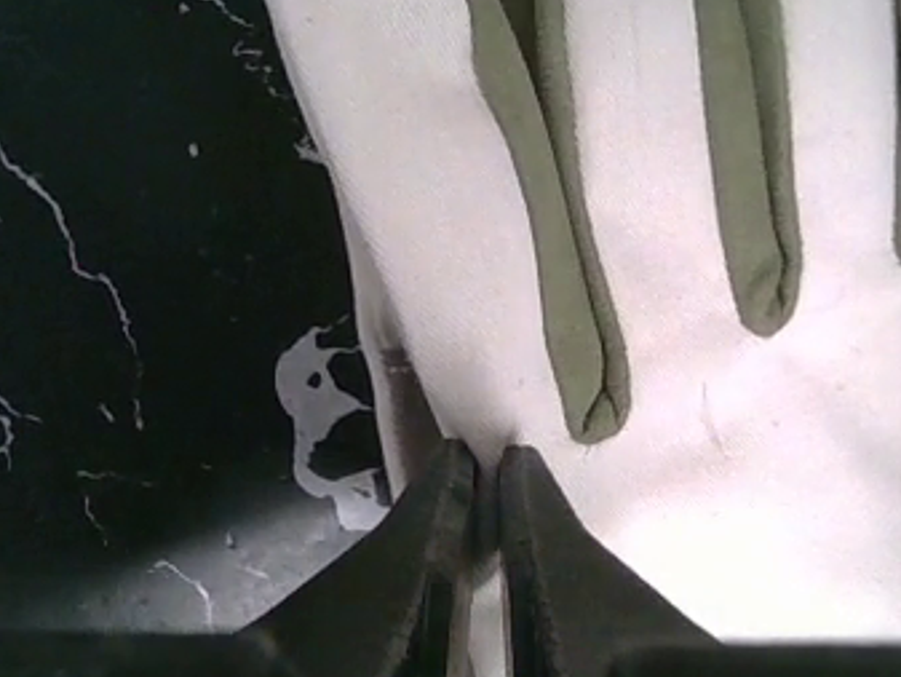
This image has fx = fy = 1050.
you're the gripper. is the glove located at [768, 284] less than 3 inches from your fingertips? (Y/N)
Y.

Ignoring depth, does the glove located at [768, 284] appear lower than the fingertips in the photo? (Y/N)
N.

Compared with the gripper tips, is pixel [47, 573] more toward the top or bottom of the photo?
Bottom.

